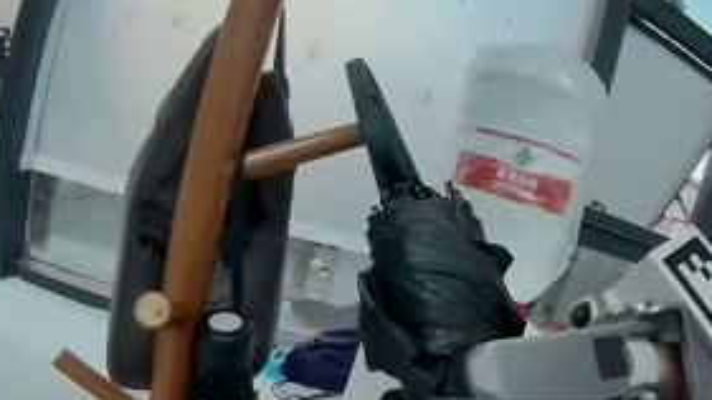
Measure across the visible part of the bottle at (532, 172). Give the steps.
Physical span ≈ 21.0 cm
Edges: (457, 160), (582, 181)
Span in pixels = √((582 − 457)² + (181 − 160)²) = 127 px
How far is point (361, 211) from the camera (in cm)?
115.4
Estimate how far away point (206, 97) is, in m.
0.212
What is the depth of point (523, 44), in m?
0.566
